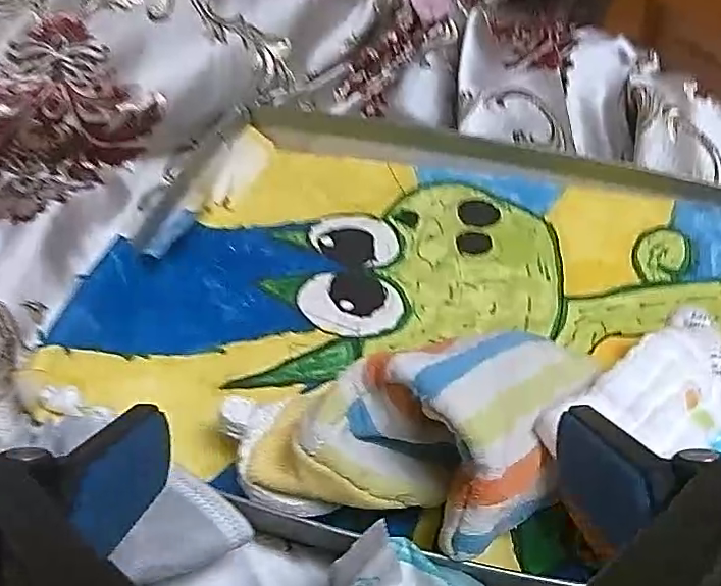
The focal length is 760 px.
A string stretched from point column 274, row 330 to point column 351, row 389 would measure 12 cm.
A string stretched from point column 235, row 61 to point column 670, row 75 would measure 32 cm.
A string stretched from point column 652, row 198 to point column 132, row 181 would measure 33 cm.
The estimated depth of point column 670, row 75 from the camera is 51 cm.
Depth-wise, point column 652, row 198 exceeds point column 351, row 389 by 15 cm.
Weighing point column 235, row 61 against point column 274, row 330 for camera distance, the nearer is point column 274, row 330.
